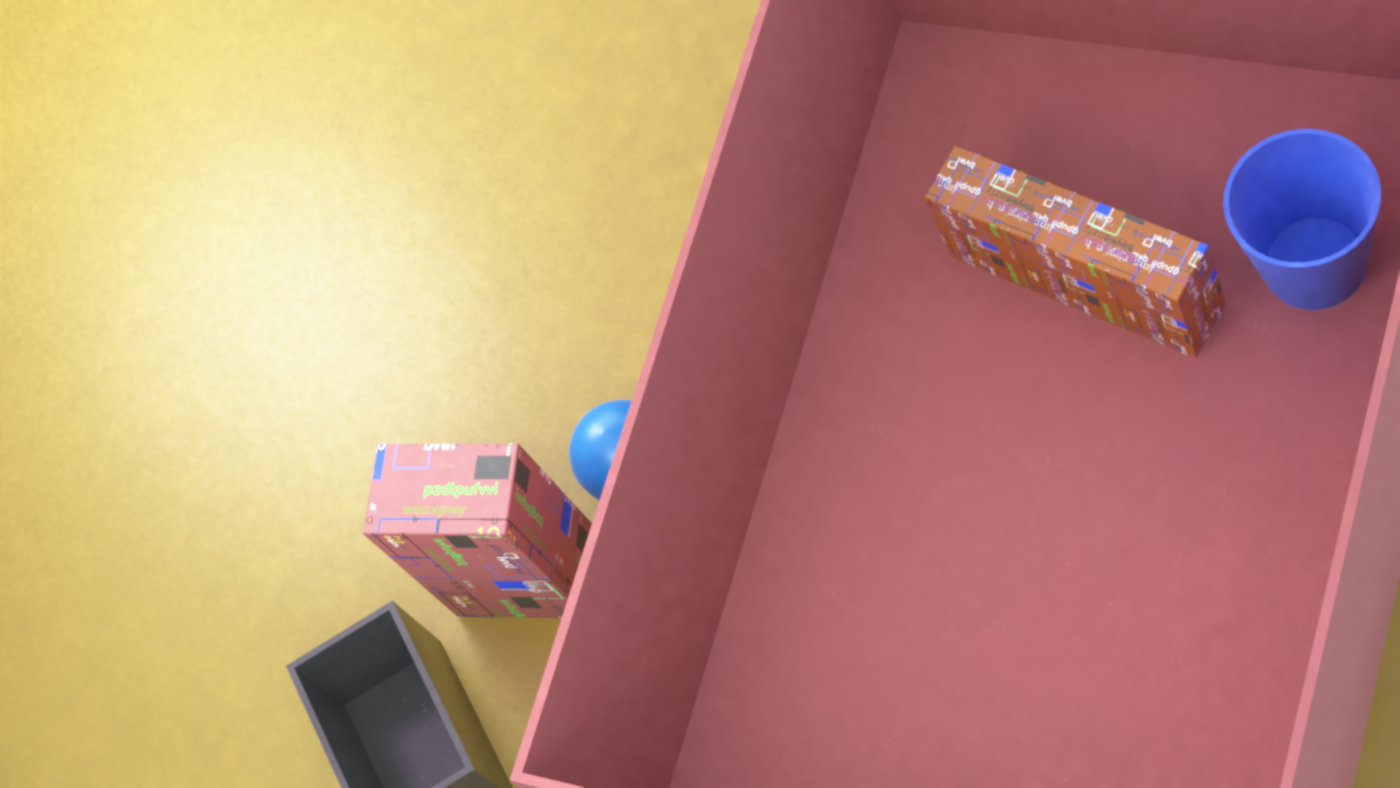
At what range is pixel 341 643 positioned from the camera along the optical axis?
1.70m

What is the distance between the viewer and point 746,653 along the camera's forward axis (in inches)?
66.92

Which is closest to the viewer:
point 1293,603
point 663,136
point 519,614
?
point 1293,603

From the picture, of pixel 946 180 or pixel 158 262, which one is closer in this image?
pixel 946 180

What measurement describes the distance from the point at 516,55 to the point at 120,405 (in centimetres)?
36.6

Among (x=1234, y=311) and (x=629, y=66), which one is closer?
(x=1234, y=311)

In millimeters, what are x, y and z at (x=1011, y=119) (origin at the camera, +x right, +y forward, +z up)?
(202, 1792, 178)

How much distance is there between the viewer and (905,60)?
1833 mm

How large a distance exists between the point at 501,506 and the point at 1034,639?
1.074 ft

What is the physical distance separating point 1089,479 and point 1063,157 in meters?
0.22

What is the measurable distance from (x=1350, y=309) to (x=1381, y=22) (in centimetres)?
17.4

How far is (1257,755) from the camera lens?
1.58 m

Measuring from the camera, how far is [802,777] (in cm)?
165.8

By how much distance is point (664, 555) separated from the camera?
1611mm

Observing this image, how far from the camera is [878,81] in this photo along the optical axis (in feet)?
5.98

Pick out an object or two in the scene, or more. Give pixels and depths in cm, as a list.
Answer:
- cup (1305, 215): 169.8 cm

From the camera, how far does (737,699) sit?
1.69 metres

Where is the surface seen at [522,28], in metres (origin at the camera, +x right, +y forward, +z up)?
(-0.124, 1.936, 0.256)
